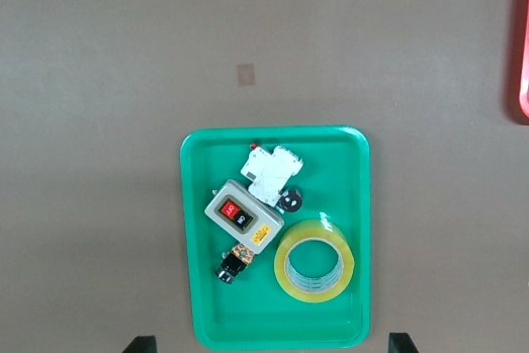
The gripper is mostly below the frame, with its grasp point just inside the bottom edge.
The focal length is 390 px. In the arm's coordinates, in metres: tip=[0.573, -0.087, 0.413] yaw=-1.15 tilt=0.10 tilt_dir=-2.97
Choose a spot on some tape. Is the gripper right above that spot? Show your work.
Tape: at (309, 289)
Going straight down, the gripper lands at: (299, 182)
Error right in the picture ~ 0.011 m
Error up in the picture ~ -0.149 m
Picture right, in the arm's axes = (cos(yaw), sin(yaw)) = (cos(-1.15), sin(-1.15)) = (0.408, -0.913)
Picture up, in the arm's axes = (-sin(yaw), cos(yaw)) = (0.913, 0.408)
Move = error right * picture right + error up * picture up = 0.011 * (0.408, -0.913) + (-0.149) * (0.913, 0.408) = (-0.132, -0.071) m
New position = tip + move = (0.573, -0.087) + (-0.132, -0.071) = (0.441, -0.158) m
Length of the move = sqrt((-0.132)**2 + (-0.071)**2) = 0.150 m
Lined up (within 0.02 m)? 0.150 >= 0.02, so no
